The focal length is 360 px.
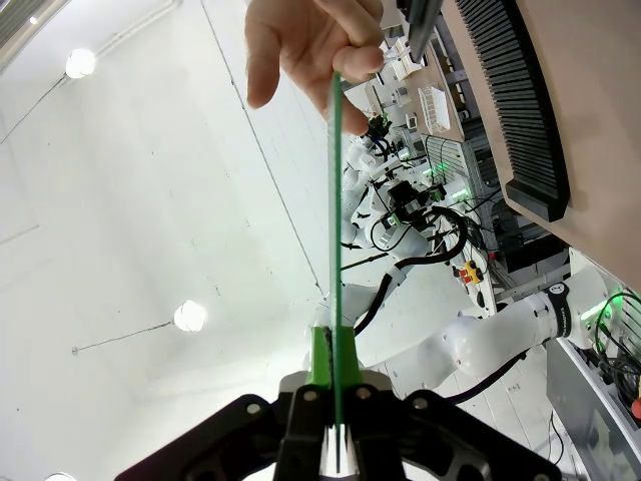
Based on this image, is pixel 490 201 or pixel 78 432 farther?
pixel 78 432

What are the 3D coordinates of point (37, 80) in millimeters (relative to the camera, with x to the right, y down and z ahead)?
(-4072, -2384, 3575)

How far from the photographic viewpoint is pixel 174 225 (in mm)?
5066

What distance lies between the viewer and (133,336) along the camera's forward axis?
15.987 feet

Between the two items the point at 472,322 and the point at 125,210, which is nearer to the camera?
the point at 472,322

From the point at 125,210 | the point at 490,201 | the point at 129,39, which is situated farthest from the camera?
the point at 125,210

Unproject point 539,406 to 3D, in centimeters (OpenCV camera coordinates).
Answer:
(173.1, 126.7, 231.0)

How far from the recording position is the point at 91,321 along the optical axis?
13.773 feet

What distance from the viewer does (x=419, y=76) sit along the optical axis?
67.56 inches

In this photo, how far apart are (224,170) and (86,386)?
11.520 feet

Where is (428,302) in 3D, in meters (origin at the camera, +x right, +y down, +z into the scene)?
(1.405, 0.726, 4.602)

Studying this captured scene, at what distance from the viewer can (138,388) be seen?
460.9 centimetres

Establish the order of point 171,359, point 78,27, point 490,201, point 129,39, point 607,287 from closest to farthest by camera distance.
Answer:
point 607,287, point 490,201, point 78,27, point 129,39, point 171,359

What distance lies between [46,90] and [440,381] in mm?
5819

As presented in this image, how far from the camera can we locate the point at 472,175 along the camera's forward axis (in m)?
1.624

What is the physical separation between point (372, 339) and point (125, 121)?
449.1 centimetres

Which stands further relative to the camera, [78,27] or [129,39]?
[129,39]

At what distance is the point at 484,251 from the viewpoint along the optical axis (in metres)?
1.741

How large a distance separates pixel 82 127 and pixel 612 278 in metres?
5.877

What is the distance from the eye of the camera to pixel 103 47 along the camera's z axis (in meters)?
3.800

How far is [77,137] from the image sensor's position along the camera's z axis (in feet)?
14.329

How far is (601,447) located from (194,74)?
5130 millimetres

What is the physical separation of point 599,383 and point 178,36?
17.104 ft
